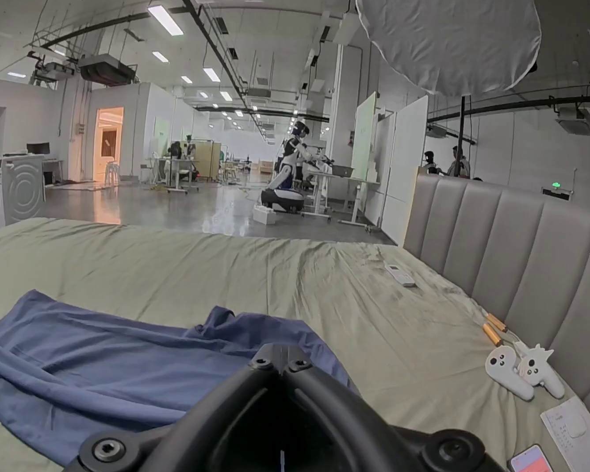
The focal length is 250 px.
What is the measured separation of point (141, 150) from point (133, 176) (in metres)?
0.76

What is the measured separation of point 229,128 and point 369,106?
4.58m

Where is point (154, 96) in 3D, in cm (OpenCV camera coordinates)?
(-398.2, -402.6, 572.4)

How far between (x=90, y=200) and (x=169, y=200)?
1.72 meters

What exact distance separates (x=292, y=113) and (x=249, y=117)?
129.0cm

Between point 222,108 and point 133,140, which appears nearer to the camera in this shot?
point 133,140

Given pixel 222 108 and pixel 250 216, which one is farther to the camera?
pixel 222 108

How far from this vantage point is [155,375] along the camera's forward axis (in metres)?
0.29

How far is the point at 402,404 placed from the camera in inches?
11.69

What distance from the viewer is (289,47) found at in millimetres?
5832

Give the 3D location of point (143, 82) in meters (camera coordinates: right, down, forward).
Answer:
(-4.203, -4.363, 5.346)

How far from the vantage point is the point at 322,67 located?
606.1 cm

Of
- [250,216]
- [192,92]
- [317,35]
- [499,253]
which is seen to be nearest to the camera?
[499,253]

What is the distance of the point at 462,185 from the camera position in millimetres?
727

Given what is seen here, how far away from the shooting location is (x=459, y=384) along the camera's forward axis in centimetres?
32.7

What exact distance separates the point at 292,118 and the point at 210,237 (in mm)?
6884

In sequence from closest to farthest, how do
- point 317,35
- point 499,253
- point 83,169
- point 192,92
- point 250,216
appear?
point 499,253, point 250,216, point 317,35, point 83,169, point 192,92

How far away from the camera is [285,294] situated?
59.0cm

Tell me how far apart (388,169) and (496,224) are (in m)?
3.04

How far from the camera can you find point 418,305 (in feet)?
1.95

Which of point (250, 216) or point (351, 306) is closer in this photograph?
point (351, 306)

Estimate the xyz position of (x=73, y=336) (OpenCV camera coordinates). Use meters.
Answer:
(-0.381, 0.174, 0.295)

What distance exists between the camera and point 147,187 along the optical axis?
5.45 metres
